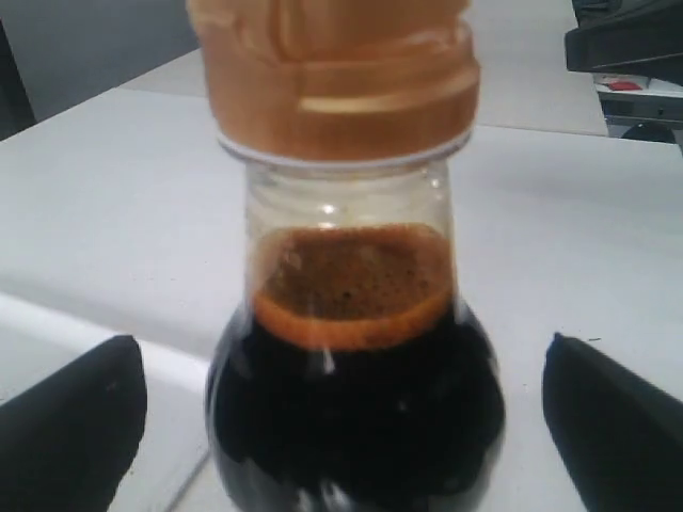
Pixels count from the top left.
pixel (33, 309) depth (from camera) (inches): 14.4
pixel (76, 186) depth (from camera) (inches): 20.8
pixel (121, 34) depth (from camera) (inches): 50.8
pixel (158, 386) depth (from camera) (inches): 12.0
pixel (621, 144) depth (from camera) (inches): 22.5
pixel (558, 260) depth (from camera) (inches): 15.6
